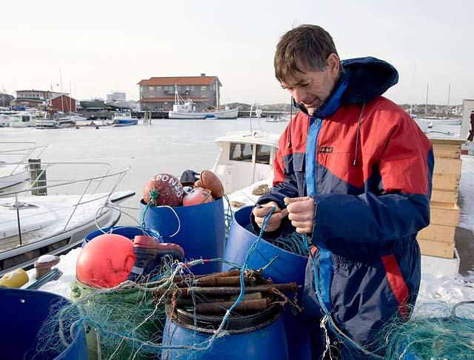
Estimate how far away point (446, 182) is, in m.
4.680
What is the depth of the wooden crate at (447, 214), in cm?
450.0
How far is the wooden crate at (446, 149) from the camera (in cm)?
459.8
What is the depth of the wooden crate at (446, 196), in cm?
471.1
